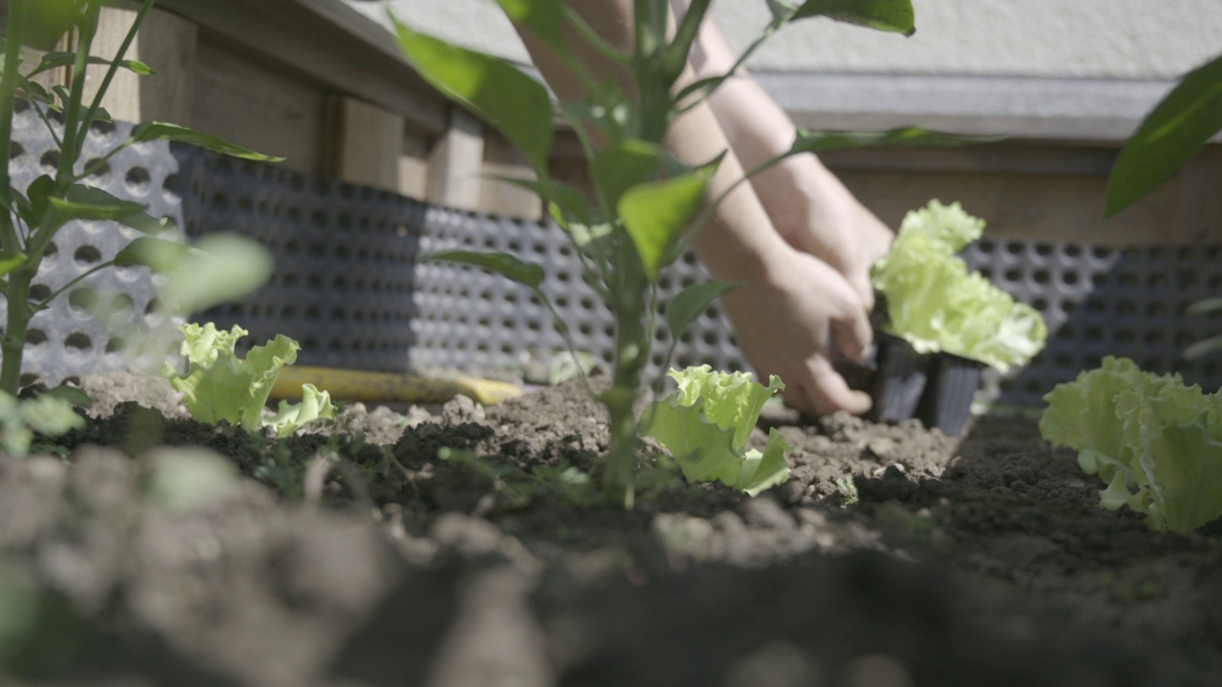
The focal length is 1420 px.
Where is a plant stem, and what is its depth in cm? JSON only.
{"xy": [624, 391], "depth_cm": 52.8}
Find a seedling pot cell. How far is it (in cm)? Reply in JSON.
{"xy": [897, 379], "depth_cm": 90.6}
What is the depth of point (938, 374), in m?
0.905
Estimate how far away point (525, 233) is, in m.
1.147
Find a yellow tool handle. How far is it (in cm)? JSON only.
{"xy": [389, 387], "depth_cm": 89.8}
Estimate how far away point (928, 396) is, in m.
0.913
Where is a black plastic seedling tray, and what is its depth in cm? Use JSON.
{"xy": [916, 384], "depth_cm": 91.1}
